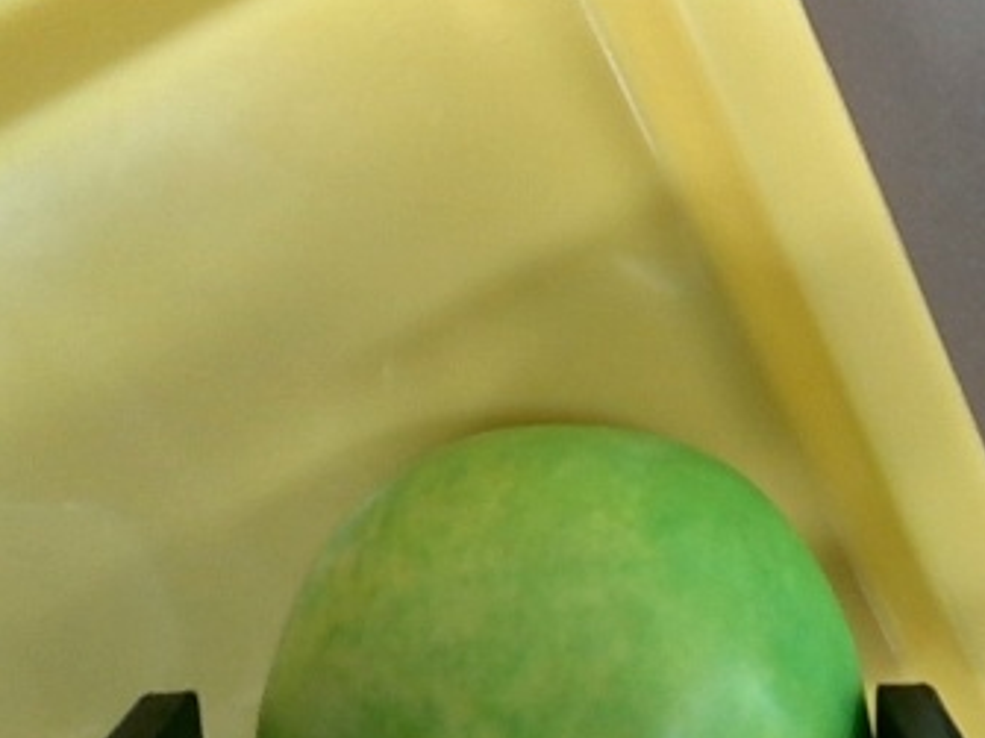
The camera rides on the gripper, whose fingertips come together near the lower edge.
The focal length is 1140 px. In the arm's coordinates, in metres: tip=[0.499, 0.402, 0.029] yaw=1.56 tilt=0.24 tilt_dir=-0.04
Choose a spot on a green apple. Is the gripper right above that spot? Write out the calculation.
Green apple: pixel (566, 686)
Going straight down, the gripper lands at: (540, 709)
Gap right in the image ≈ 0.006 m
Gap up in the image ≈ 0.026 m
Image right, in the arm's axes = (cos(yaw), sin(yaw)) = (cos(1.56), sin(1.56)) = (0.011, 1.000)
Image up, in the arm's axes = (-sin(yaw), cos(yaw)) = (-1.000, 0.011)
Move = gap right × image right + gap up × image up = 0.006 × (0.011, 1.000) + 0.026 × (-1.000, 0.011) = (-0.026, 0.006) m
Target = tip + move = (0.499, 0.402) + (-0.026, 0.006) = (0.473, 0.408) m
Distance to move = √((-0.026)² + 0.006²) = 0.027 m
Lined up (within 0.02 m)? 0.027 ≥ 0.02, so no
